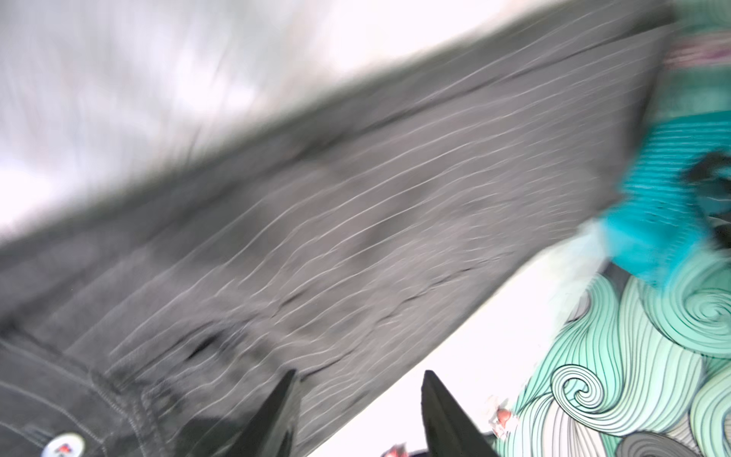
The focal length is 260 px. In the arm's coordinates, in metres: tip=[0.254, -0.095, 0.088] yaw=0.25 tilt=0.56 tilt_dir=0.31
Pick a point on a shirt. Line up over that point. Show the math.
Shirt: at (356, 237)
Going straight down, the gripper lands at: (286, 269)
Gap right in the picture ~ 0.049 m
Gap up in the picture ~ 0.010 m
Picture right, in the arm's axes = (cos(yaw), sin(yaw)) = (cos(0.25), sin(0.25)) = (0.969, 0.247)
Picture up, in the arm's axes = (-sin(yaw), cos(yaw)) = (-0.247, 0.969)
Move = gap right * picture right + gap up * picture up = 0.049 * (0.969, 0.247) + 0.010 * (-0.247, 0.969) = (0.045, 0.022) m
New position = tip + move = (0.254, -0.095) + (0.045, 0.022) = (0.299, -0.073) m
Length of the move = sqrt(0.045**2 + 0.022**2) = 0.050 m
Lined up before moving (within 0.02 m)? 0.050 >= 0.02, so no
